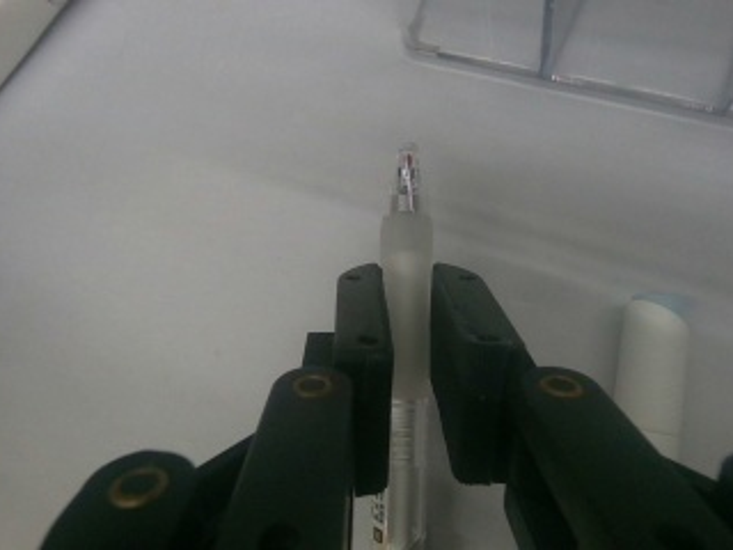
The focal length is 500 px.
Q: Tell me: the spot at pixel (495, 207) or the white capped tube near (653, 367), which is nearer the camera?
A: the white capped tube near (653, 367)
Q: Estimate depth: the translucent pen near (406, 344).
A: 92 millimeters
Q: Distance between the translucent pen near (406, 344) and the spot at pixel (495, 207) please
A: 55 millimeters
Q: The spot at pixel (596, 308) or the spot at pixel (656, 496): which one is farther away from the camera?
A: the spot at pixel (596, 308)
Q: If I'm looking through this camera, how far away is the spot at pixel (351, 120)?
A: 146 millimeters
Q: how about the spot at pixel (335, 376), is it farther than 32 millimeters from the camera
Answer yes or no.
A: yes
